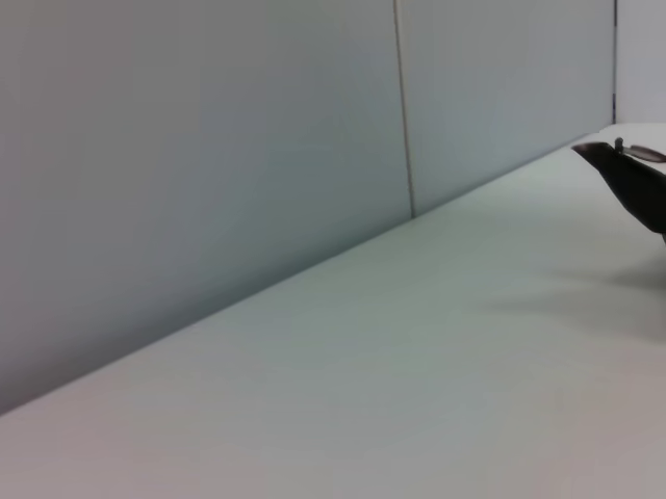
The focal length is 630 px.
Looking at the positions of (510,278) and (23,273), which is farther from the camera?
(510,278)

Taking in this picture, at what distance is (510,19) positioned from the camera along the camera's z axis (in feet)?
2.089

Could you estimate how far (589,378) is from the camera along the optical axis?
1.022ft

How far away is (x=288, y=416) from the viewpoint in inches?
12.52

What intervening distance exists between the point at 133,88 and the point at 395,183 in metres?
0.255

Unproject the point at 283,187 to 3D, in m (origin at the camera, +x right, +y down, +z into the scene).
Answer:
(-0.033, -0.050, 0.488)

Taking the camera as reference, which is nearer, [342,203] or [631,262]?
[631,262]

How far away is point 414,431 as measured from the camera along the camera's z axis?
0.293 metres

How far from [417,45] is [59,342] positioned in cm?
37.6

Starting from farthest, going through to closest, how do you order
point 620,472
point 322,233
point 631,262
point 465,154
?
point 465,154 > point 322,233 > point 631,262 > point 620,472

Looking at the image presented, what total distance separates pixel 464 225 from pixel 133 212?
280 millimetres

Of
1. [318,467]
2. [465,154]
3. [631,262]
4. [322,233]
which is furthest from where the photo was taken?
[465,154]

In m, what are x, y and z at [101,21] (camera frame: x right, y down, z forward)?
(-0.132, -0.136, 0.377)

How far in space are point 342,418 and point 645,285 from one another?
8.51 inches

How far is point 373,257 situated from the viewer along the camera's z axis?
20.00 inches

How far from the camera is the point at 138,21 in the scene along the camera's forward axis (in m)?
0.392

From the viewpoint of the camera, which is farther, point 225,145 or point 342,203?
point 342,203

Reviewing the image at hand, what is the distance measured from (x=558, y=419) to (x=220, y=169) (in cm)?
27.6

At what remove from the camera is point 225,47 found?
0.433 m

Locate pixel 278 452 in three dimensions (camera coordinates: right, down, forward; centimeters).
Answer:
(-2.2, 9.2, 29.2)

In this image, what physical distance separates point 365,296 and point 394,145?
7.01 inches

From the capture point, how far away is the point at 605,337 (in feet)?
1.134

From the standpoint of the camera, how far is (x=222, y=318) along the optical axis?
0.440 m
